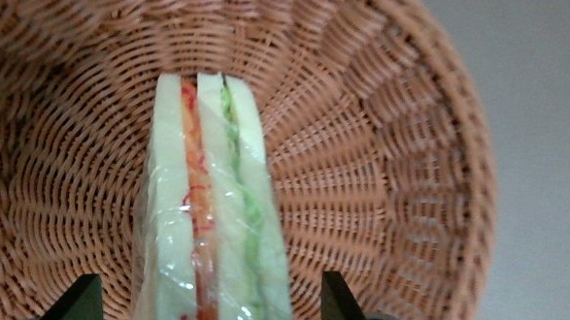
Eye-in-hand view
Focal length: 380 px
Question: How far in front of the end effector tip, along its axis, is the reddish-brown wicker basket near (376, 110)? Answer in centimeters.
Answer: 5.9 centimeters forward.

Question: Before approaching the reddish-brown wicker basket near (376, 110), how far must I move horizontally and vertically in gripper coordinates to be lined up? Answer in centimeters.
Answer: It's 7.7 centimeters to the right and 6.8 centimeters up.

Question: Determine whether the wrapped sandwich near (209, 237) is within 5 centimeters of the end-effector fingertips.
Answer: Yes.

